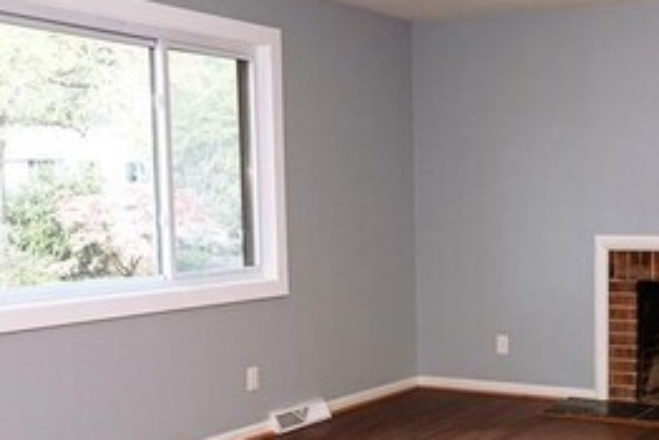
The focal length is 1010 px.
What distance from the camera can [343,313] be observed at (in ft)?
19.7

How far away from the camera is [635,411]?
5.50 metres

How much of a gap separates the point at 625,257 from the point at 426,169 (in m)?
1.47

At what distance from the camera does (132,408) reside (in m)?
4.73

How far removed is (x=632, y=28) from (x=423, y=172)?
163cm

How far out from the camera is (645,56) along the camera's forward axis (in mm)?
5726

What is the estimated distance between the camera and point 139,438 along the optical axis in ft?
15.6

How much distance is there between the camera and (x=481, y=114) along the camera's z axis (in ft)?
20.9

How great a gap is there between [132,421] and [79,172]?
1130mm

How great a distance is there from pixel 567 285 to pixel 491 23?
5.53 ft

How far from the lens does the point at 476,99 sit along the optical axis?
20.9 ft

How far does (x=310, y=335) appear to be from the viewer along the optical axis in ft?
18.9

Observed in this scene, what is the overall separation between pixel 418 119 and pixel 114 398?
2.87 meters

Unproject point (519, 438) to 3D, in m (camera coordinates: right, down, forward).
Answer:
(0.98, 1.14, 5.11)

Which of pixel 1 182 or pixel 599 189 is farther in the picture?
pixel 599 189

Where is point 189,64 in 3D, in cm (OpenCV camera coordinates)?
(-65, -75, 522)

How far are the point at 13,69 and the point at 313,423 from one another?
2372 mm

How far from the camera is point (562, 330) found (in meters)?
6.04

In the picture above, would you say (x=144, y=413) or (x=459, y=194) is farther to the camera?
(x=459, y=194)

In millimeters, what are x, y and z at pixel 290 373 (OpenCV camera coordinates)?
(-206, 845, 5606)
